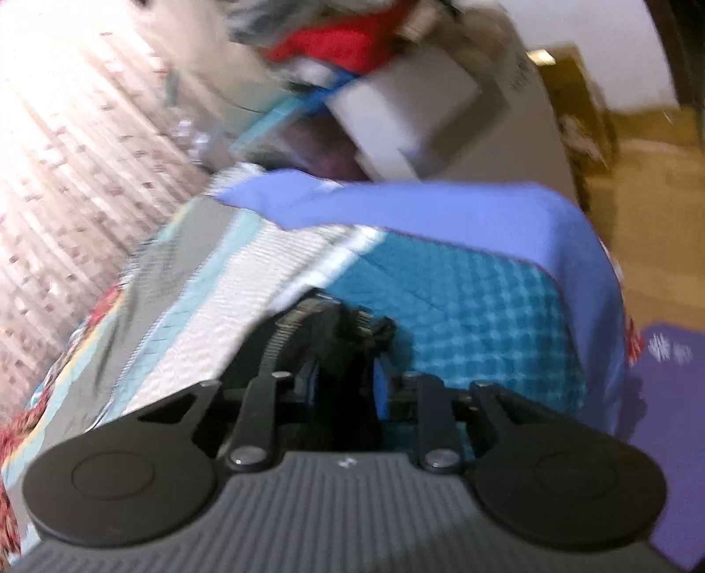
* **the pale box seen at (x=463, y=102)–the blue sheet seen at (x=441, y=207) distance (metres):** 0.214
* **estimated depth of the pale box seen at (x=463, y=102) (metres):** 0.380
* **sensor-to-blue sheet seen at (x=441, y=207) distance (metres):** 0.283
* **Euclidean point (x=171, y=263)–point (x=404, y=344) (metres):** 0.656
* **point (x=171, y=263)-to-point (x=143, y=72) depth gap (metres):** 0.349
* **point (x=131, y=63) camera range (metres):** 0.989
* **closest between point (x=461, y=137) and point (x=217, y=295):** point (x=461, y=137)
* **point (x=404, y=344) range from camera (metres):** 0.202
